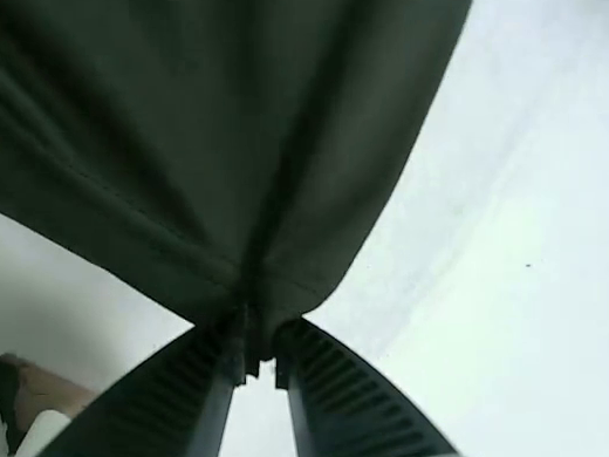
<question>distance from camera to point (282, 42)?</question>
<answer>Approximately 0.137 meters.</answer>
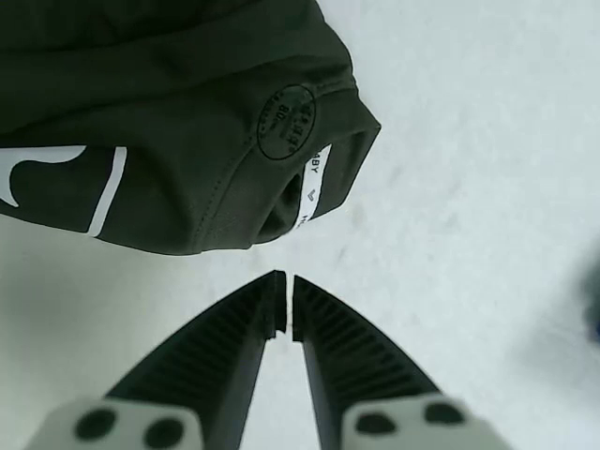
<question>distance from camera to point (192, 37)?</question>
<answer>Approximately 0.157 meters.</answer>
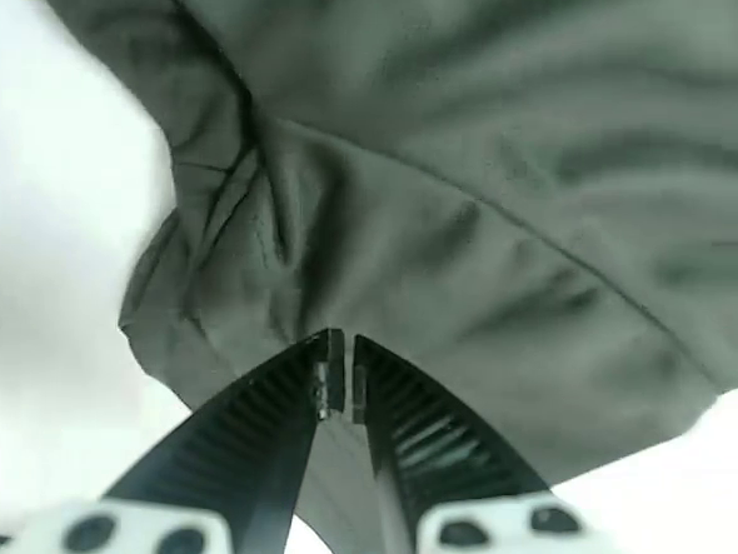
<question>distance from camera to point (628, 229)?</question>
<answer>Approximately 0.141 meters.</answer>
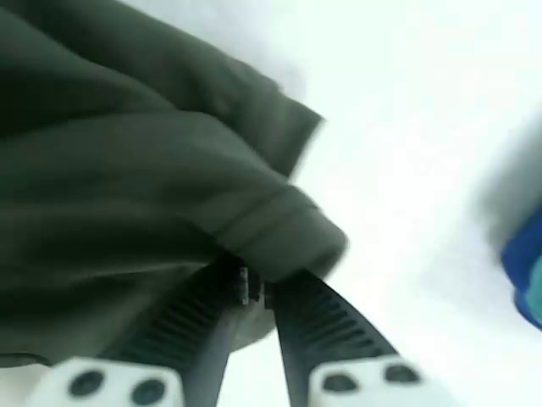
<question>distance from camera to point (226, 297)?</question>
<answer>Approximately 0.106 meters.</answer>
